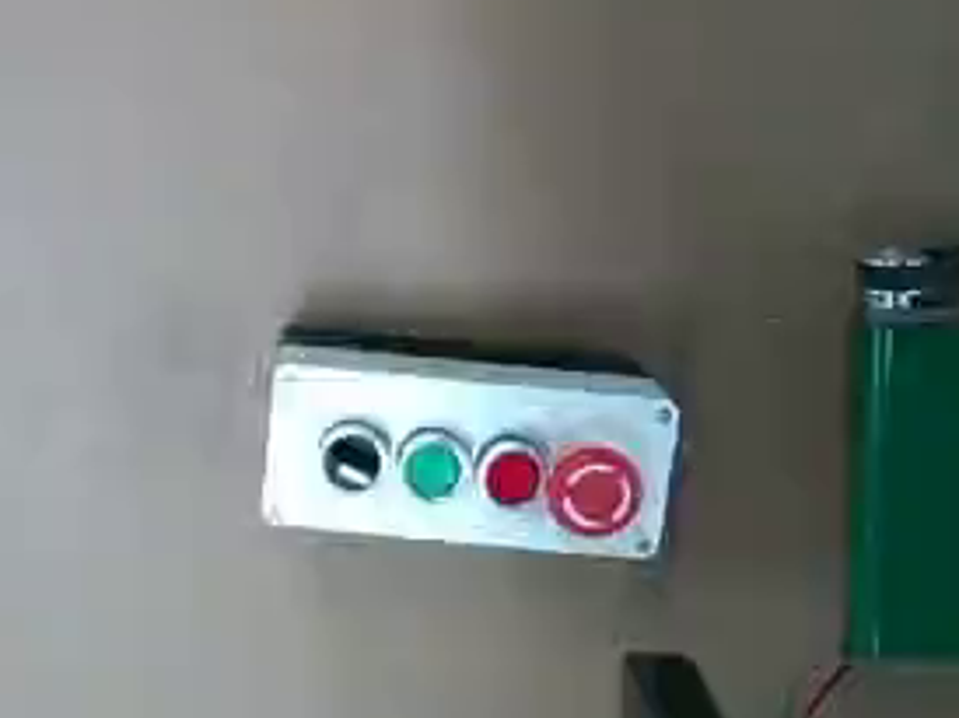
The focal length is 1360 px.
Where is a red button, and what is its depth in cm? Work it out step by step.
Pixel: (596, 481)
Opposite edges: (551, 490), (642, 490)
Size in pixels = 642 − 551 = 91 px
Real size ≈ 3.7 cm
Depth = focal length × real size / size in pixels = 1360 × 3.7 / 91 = 55.3 cm
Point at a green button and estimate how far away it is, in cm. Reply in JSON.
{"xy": [432, 464], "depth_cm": 56.0}
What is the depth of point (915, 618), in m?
0.583
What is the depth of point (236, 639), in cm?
65.5
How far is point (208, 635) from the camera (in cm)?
65.4
